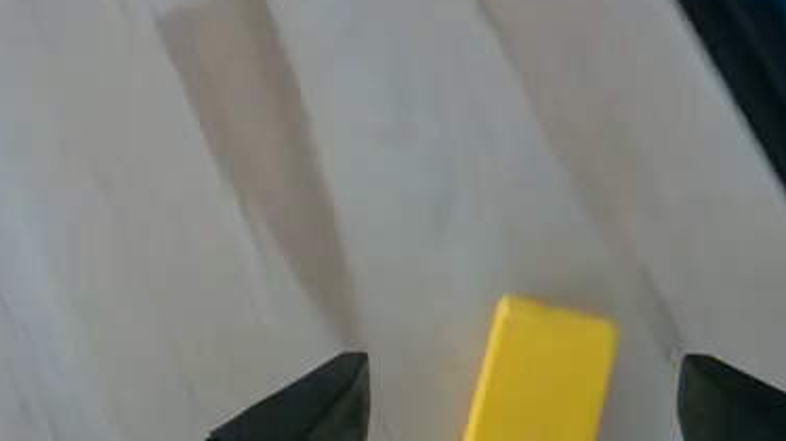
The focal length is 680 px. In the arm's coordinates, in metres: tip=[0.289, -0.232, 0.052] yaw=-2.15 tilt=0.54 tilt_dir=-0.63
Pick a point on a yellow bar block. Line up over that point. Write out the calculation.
Yellow bar block: at (530, 437)
Going straight down, the gripper lands at: (513, 394)
Offset right in the image ≈ 0.004 m
Offset up in the image ≈ -0.009 m
Image right, in the arm's axes = (cos(yaw), sin(yaw)) = (cos(-2.15), sin(-2.15)) = (-0.547, -0.837)
Image up, in the arm's axes = (-sin(yaw), cos(yaw)) = (0.837, -0.547)
Move = offset right * image right + offset up * image up = 0.004 * (-0.547, -0.837) + (-0.009) * (0.837, -0.547) = (-0.010, 0.002) m
Goal = tip + move = (0.289, -0.232) + (-0.010, 0.002) = (0.279, -0.230) m
Distance to move = sqrt((-0.010)^2 + 0.002^2) = 0.010 m
Lined up before the move (within 0.02 m)? 0.010 < 0.02, so yes
